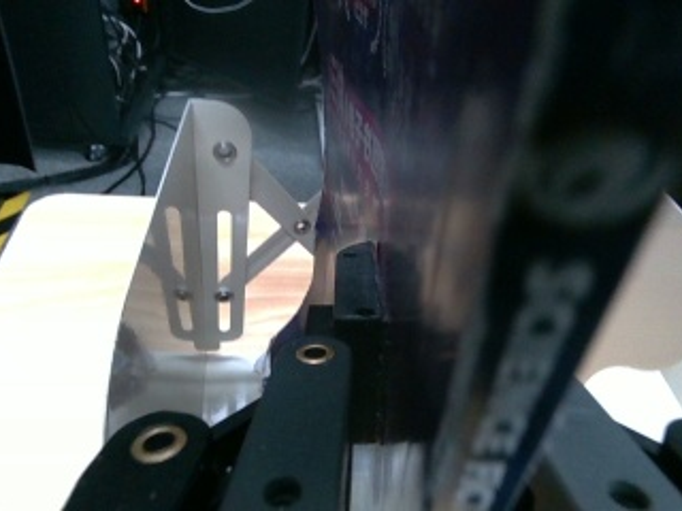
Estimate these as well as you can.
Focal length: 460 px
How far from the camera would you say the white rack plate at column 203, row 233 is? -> 21.8 cm.
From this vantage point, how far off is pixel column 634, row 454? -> 5.5 cm.
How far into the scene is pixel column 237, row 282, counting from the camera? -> 24.7 cm.
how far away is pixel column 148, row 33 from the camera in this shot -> 159.3 cm.
